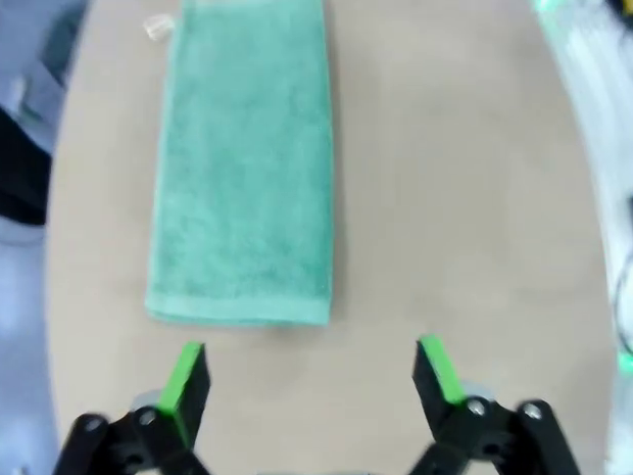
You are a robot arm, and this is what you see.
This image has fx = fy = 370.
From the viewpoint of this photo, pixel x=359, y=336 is 30.3 centimetres away.
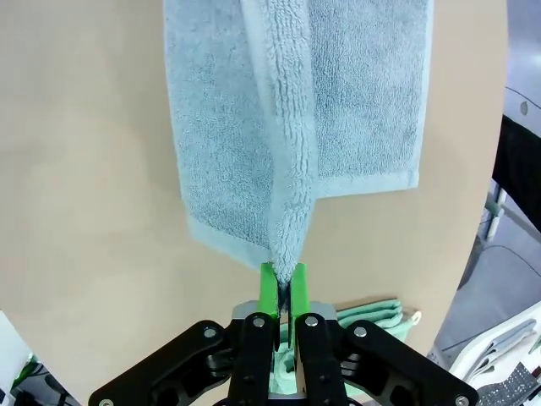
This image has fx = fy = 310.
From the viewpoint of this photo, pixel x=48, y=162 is 20.0 centimetres away.
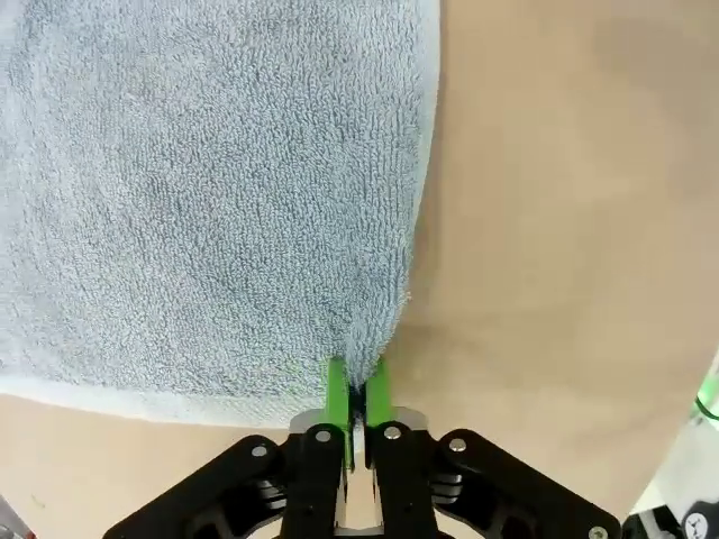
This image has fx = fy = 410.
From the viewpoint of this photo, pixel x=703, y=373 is 15.1 centimetres away.
